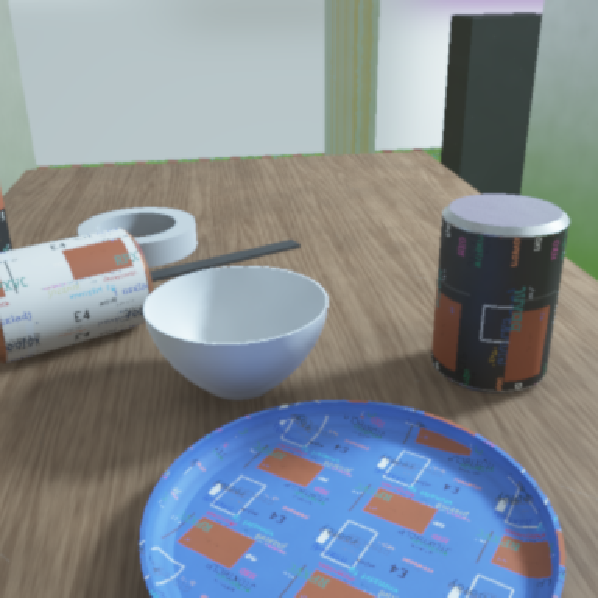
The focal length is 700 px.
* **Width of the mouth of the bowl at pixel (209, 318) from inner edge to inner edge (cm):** 11
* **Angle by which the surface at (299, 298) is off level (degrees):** 72
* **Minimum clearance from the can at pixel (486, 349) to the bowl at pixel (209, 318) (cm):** 7
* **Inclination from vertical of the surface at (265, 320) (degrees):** 35
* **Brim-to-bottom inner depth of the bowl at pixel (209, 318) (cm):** 5
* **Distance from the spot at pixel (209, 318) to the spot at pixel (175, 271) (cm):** 15
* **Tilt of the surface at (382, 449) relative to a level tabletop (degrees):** 0
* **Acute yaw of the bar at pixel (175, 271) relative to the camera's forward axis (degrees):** 58
